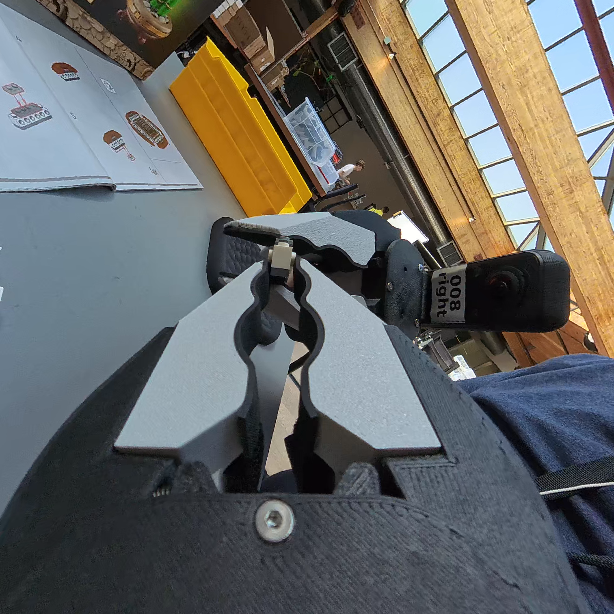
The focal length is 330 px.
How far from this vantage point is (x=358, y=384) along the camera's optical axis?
7.9 cm

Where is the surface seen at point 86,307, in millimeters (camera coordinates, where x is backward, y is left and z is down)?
(-190, 135, -1)

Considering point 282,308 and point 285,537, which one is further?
point 282,308

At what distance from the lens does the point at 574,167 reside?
13.349 ft

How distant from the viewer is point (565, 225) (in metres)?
4.327

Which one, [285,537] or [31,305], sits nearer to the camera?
[285,537]

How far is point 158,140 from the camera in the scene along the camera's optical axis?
1.283ft

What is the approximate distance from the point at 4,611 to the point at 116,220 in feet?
0.871

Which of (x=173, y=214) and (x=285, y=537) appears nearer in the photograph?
(x=285, y=537)

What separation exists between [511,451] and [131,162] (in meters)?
0.368

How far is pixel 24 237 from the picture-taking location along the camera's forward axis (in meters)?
0.173

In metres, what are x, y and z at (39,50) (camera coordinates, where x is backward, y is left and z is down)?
(-0.258, 0.235, -0.224)

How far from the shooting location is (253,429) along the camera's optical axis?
0.264 feet

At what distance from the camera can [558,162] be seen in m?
4.059

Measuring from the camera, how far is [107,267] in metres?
0.220

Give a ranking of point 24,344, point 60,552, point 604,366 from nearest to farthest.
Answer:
point 60,552 → point 24,344 → point 604,366

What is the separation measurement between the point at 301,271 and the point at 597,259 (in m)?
5.704

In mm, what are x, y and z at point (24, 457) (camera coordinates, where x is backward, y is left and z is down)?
(-131, 119, 62)

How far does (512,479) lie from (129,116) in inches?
17.80

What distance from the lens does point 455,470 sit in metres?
0.064

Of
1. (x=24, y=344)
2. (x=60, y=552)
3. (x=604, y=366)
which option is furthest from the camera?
(x=604, y=366)

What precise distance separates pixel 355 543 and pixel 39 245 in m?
0.222

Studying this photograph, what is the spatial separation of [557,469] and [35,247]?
13.91 inches
